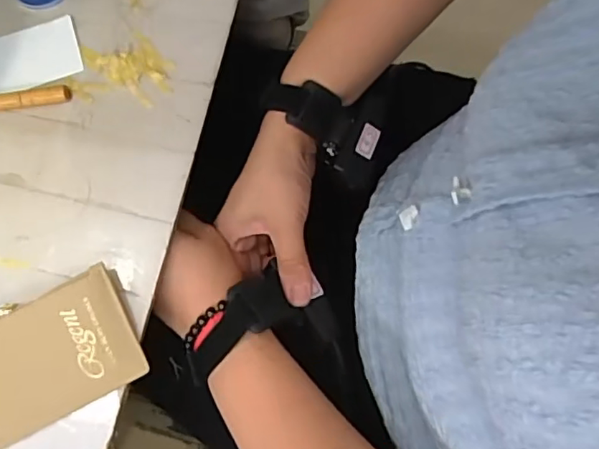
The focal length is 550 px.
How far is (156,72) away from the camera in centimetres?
39.3

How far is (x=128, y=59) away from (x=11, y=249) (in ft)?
0.514

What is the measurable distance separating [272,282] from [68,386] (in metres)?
0.150

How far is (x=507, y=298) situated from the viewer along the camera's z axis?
25.5 centimetres

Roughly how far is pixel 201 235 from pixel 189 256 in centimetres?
2.0

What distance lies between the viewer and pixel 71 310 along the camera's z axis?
0.339m

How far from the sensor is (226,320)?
37.0cm

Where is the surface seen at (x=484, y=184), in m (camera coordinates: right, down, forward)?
(0.089, -0.020, 0.278)

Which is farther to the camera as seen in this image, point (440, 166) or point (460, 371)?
point (440, 166)

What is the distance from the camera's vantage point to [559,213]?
0.249m

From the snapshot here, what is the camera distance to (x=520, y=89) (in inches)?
10.98

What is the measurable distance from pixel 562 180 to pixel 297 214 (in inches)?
7.60

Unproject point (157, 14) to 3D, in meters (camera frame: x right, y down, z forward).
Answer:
(-0.109, -0.161, 0.404)

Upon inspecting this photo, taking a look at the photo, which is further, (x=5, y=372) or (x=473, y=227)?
(x=5, y=372)

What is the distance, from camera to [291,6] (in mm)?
590

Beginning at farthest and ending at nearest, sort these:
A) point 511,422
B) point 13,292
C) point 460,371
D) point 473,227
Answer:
point 13,292, point 460,371, point 473,227, point 511,422

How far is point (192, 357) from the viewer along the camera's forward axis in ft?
1.254

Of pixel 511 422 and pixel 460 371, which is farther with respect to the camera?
pixel 460 371

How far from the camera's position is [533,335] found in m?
0.241

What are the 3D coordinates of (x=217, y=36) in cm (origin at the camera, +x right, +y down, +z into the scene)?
(-6.2, -14.1, 40.1)

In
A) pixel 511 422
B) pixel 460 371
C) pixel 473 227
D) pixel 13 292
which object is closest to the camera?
pixel 511 422

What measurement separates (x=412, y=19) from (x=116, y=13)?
0.223 metres

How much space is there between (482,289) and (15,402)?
0.276 meters
